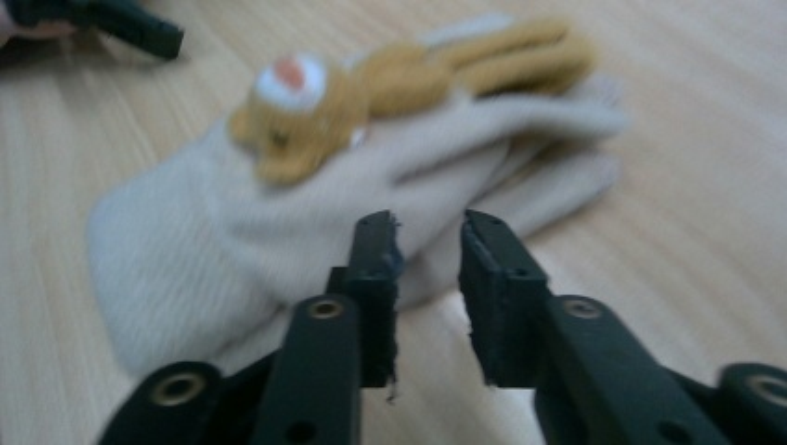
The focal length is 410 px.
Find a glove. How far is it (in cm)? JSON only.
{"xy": [218, 245], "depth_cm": 12.6}
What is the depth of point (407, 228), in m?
0.113
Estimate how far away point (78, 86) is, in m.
0.242
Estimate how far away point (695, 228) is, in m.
0.142
